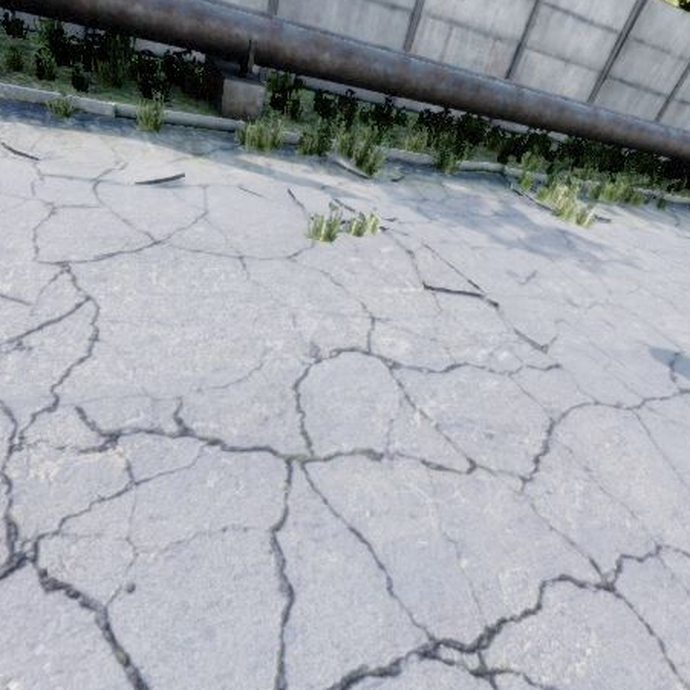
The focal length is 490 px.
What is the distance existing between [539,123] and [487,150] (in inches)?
46.2

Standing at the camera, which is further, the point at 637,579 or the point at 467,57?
the point at 467,57

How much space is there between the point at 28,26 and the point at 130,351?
7310 millimetres

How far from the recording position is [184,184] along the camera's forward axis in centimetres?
461

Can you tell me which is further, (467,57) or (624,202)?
(467,57)

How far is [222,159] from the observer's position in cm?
537

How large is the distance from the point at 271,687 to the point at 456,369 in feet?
7.08

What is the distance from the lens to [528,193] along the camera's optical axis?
7.43 metres

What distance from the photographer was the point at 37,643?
1.67m

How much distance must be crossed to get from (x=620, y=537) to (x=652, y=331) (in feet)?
9.43

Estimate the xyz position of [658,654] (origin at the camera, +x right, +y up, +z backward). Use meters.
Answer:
(1.33, -1.30, -2.12)

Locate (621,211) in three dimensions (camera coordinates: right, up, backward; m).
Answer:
(4.94, 2.39, -8.31)

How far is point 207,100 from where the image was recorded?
714cm

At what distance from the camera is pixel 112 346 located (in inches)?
108

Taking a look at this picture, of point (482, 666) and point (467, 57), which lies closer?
point (482, 666)

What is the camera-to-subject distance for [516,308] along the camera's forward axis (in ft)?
13.9

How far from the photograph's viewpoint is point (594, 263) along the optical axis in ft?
19.0

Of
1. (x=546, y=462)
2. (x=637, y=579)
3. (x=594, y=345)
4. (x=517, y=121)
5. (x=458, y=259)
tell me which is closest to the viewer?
(x=637, y=579)

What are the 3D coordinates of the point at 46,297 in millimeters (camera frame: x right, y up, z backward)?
(-1726, 290, -2923)

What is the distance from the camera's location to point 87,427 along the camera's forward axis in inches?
91.1

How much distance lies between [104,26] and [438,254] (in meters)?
4.79

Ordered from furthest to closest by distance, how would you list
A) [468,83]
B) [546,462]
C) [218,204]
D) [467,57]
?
[467,57]
[468,83]
[218,204]
[546,462]

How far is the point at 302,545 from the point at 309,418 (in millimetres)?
715
